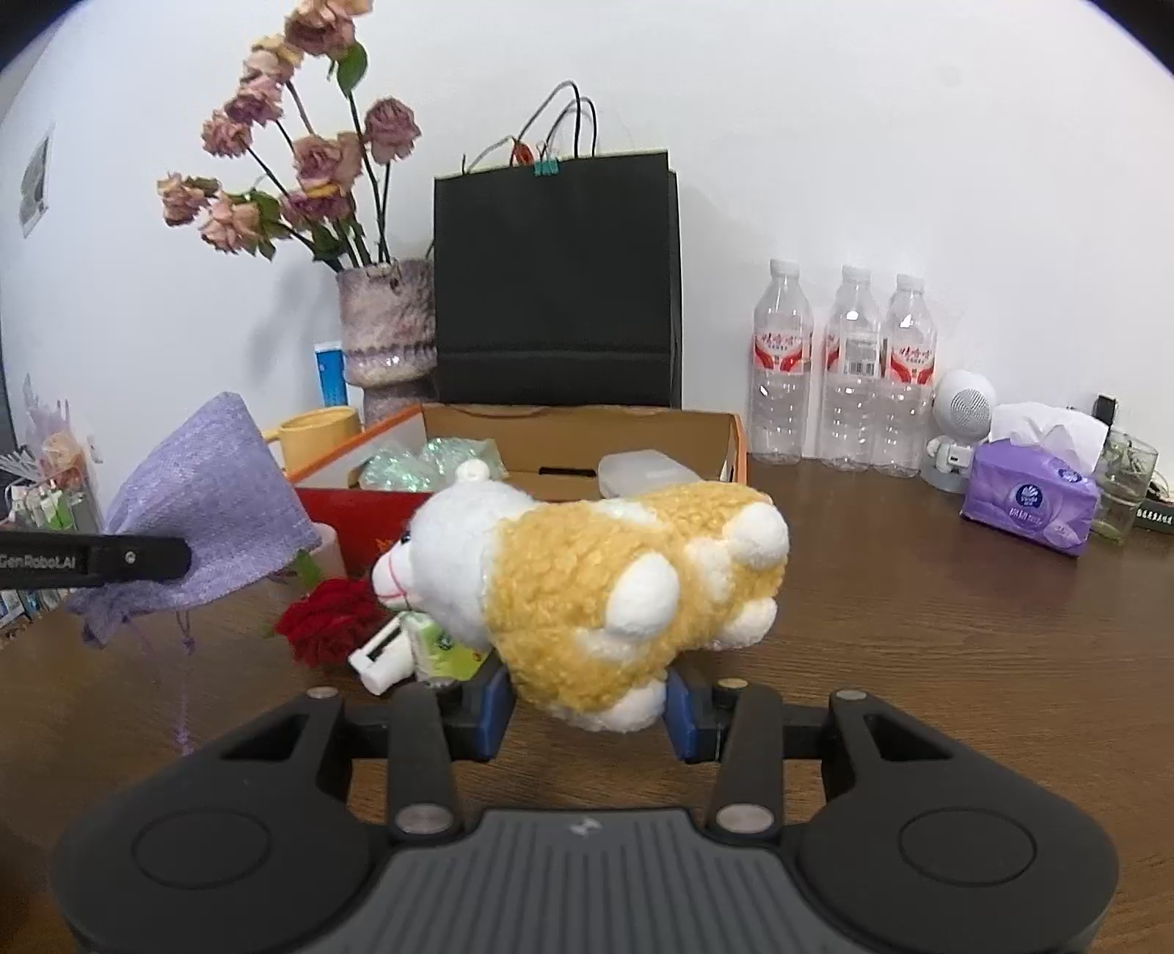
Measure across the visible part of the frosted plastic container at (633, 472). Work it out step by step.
Real span ≈ 7.3 cm
Edge pixels: (598, 479), (682, 465)
Span in the image = √((682 - 598)² + (479 - 465)²) = 85 px
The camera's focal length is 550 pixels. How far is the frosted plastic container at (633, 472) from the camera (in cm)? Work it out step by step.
Depth = focal length · real span / span in the image = 550 · 7.3 / 85 = 47.2 cm
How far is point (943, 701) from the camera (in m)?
0.237
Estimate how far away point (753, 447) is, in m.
0.597
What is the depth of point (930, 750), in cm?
6.7
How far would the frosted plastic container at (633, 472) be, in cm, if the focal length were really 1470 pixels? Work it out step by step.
Depth = focal length · real span / span in the image = 1470 · 7.3 / 85 = 126.2 cm
